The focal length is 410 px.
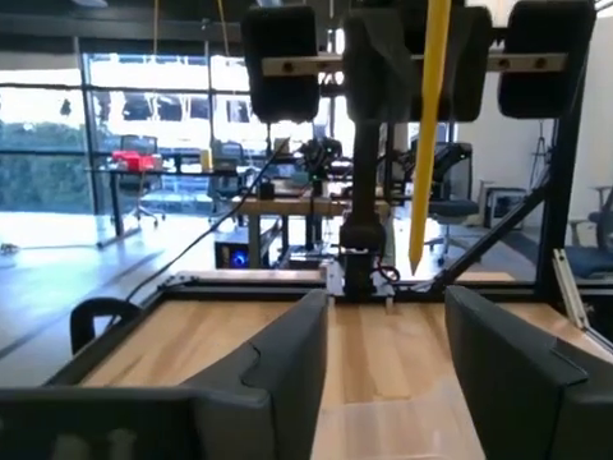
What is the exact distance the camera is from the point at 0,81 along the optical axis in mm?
4246

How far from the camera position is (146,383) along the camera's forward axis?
522 millimetres

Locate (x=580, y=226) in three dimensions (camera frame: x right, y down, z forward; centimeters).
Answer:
(212.8, -2.6, 300.6)

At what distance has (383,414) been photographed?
457 mm

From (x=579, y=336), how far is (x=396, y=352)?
1.034ft

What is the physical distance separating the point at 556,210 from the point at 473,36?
0.653 metres

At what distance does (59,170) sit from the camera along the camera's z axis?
4352 mm

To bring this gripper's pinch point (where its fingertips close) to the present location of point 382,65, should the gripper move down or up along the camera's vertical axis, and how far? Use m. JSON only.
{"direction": "up", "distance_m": 0.104}

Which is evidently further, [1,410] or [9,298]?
[9,298]

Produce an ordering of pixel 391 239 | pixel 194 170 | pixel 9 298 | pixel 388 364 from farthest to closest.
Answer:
pixel 194 170, pixel 9 298, pixel 391 239, pixel 388 364

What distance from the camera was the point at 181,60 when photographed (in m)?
4.178

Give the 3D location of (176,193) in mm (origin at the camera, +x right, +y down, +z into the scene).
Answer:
(-1282, -364, 4280)

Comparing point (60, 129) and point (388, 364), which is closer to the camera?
point (388, 364)

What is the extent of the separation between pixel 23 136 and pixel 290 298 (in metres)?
4.584

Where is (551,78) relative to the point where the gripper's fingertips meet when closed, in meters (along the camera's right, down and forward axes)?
(0.117, -0.106, 0.113)

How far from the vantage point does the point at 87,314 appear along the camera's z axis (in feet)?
2.193

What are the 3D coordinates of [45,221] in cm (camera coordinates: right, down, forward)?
(-251.8, -8.0, 424.4)

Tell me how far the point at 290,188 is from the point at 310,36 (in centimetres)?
201.2

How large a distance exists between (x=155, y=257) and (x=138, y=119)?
1470 millimetres

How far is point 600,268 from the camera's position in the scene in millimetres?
2363

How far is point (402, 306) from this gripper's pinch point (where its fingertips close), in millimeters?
683

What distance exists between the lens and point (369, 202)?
700 millimetres

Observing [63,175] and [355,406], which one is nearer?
[355,406]

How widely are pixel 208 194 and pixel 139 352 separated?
372.5 cm

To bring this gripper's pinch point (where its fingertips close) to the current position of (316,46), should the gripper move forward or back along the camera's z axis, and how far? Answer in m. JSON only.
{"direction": "forward", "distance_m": 0.123}

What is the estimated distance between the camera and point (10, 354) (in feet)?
7.136

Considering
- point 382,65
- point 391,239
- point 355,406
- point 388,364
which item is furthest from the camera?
point 391,239
